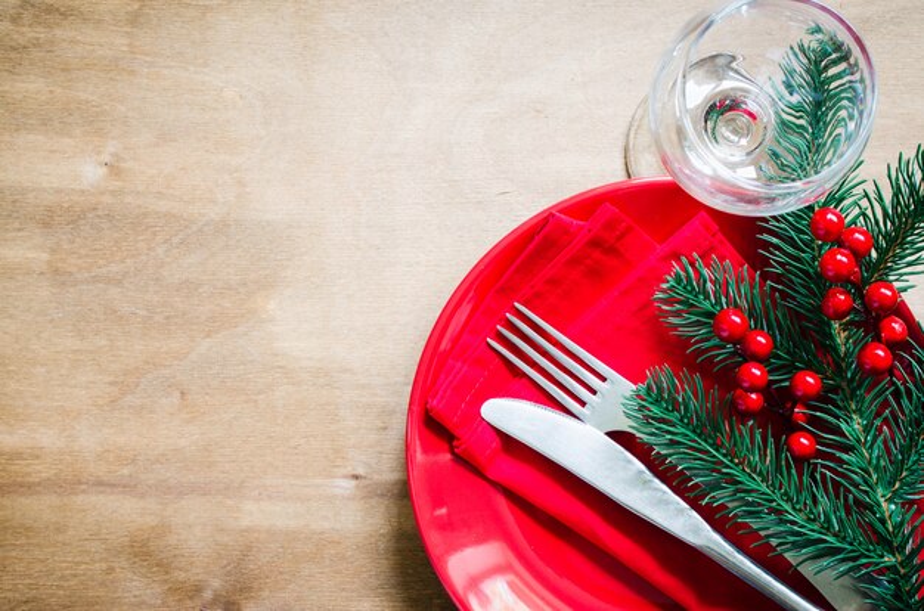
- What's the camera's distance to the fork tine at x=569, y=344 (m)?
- Its depth is about 0.531 m.
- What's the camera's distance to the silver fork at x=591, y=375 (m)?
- Its depth is about 0.530 m.
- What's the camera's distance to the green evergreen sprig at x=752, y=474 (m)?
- Its depth is about 0.483 m.
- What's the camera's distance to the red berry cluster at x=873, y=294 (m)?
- Its depth is about 0.487 m.
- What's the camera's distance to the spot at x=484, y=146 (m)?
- Its depth is about 0.596 m.
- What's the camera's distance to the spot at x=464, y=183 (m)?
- Its depth is about 0.595 m.
